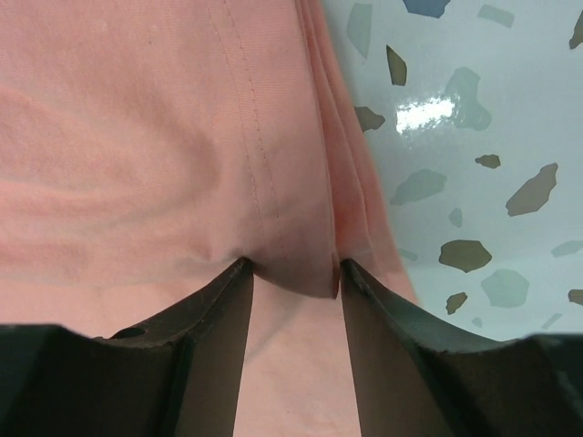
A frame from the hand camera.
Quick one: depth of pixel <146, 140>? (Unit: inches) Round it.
5 in.

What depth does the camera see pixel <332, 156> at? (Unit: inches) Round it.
5 in.

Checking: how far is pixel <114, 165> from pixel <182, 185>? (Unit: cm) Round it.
3 cm.

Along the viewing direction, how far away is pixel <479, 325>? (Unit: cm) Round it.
17 cm.

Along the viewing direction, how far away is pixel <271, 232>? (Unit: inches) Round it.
5 in.

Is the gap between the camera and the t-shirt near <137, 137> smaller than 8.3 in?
Yes.

